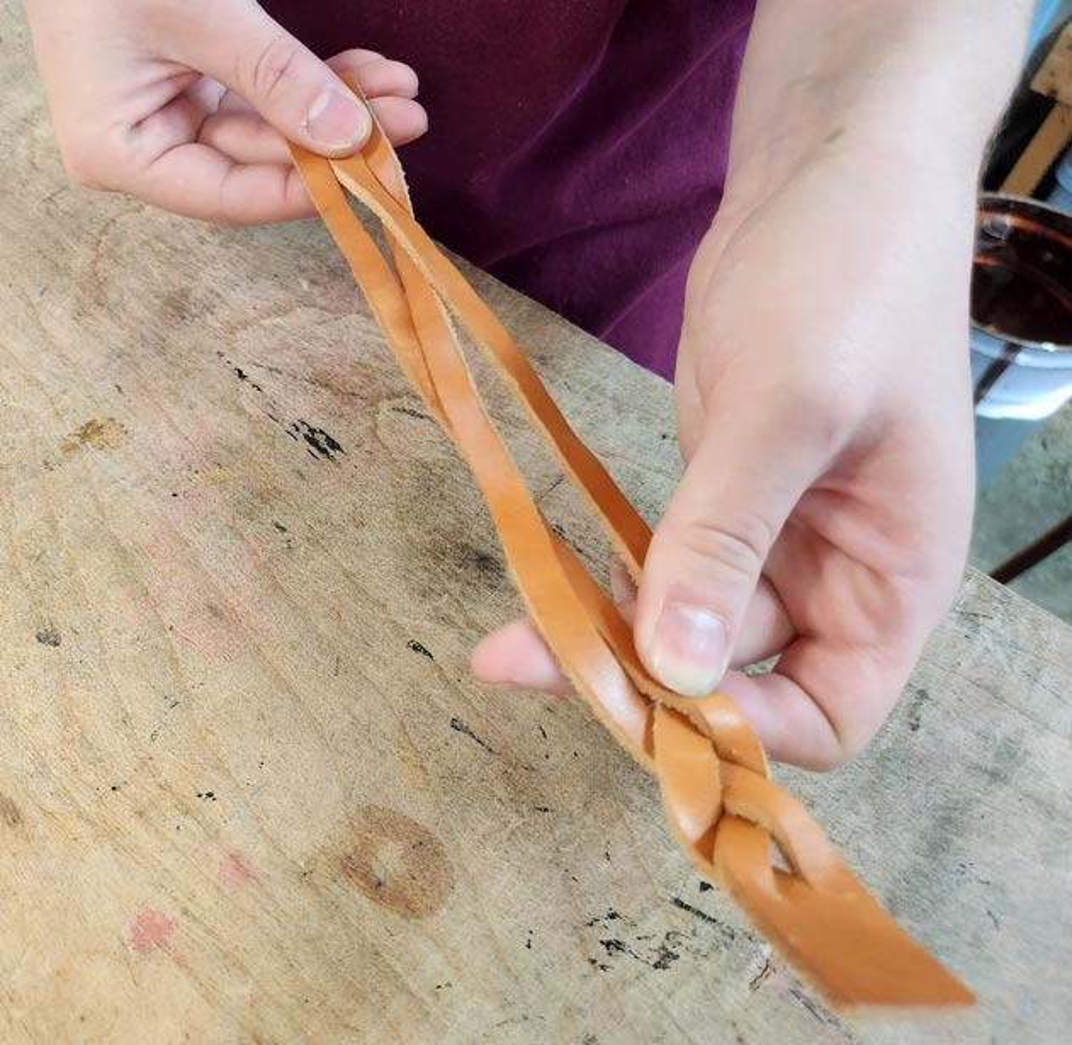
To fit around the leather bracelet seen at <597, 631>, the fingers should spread 2.8 cm.
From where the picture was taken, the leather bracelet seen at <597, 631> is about 31.5 cm away.
